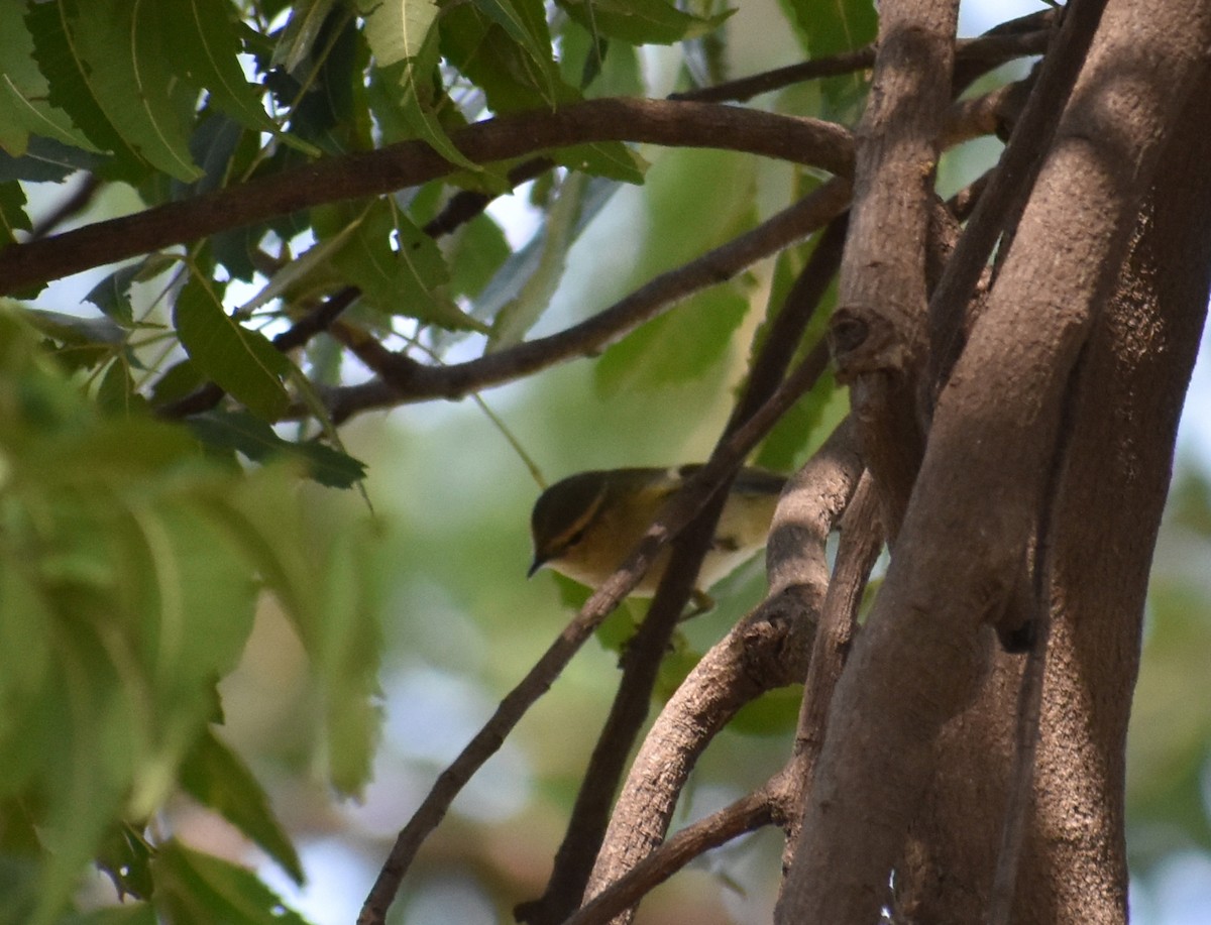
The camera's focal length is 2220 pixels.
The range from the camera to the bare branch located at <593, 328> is 90.2 centimeters.
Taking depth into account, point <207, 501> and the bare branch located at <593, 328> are 43.7 centimeters apart.
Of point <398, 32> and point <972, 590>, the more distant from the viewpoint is point <398, 32>.
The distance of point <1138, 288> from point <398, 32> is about 24.3 centimeters.
